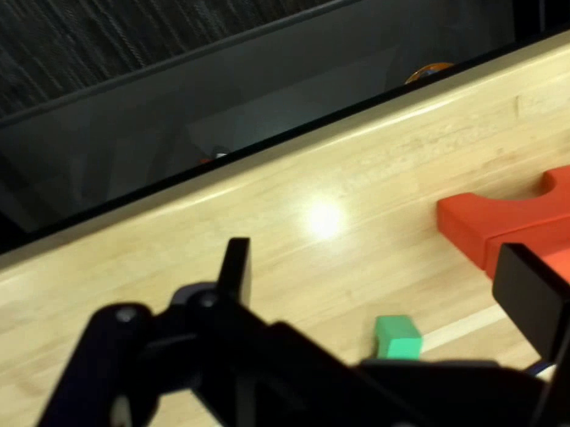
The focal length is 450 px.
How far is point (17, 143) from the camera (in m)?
1.251
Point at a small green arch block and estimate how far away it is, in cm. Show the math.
Location: (400, 342)
Opposite edges: (373, 336), (423, 338)
Apparent size = √((423 - 373)² + (338 - 336)²) = 50 px
Actual size ≈ 5.2 cm
Distance = focal length × actual size / apparent size = 450 × 5.2 / 50 = 46.8 cm
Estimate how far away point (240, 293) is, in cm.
12.7
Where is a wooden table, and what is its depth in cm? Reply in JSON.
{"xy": [293, 231], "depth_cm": 40.8}
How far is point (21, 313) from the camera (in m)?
0.381
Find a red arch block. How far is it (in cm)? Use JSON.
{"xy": [548, 202], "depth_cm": 39.2}
